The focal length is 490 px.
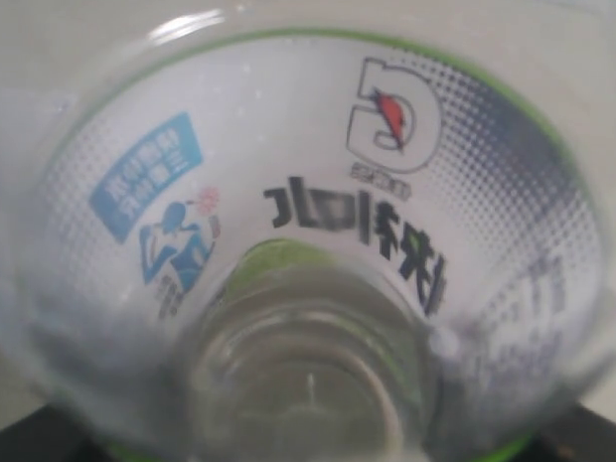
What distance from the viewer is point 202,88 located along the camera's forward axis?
29.7cm

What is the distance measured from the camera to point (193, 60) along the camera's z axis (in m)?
0.31

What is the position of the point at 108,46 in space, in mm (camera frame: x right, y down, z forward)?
(-130, -121, 317)

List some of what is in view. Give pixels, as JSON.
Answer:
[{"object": "label", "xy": [284, 190]}]

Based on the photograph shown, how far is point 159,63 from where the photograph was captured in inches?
12.03

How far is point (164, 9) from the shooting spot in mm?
342

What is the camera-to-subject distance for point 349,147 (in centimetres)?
28.3

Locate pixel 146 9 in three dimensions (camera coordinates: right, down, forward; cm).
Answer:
(-11.4, -15.6, 34.0)

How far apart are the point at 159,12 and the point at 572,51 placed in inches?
11.18

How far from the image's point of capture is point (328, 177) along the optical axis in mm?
273

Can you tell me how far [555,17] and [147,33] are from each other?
0.29 metres

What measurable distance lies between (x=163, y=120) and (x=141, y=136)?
16 mm

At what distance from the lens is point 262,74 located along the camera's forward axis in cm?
30.9

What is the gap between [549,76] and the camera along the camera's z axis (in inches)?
12.41

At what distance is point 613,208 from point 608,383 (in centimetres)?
10.0
